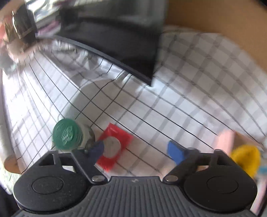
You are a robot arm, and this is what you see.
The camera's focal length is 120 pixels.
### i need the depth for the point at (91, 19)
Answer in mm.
164 mm

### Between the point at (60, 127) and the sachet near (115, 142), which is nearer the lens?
the point at (60, 127)

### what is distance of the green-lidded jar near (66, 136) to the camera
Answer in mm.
194 mm

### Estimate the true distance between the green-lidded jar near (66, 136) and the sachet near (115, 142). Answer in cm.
10.5 cm

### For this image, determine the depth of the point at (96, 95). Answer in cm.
30.3 cm

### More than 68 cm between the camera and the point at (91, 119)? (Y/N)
N

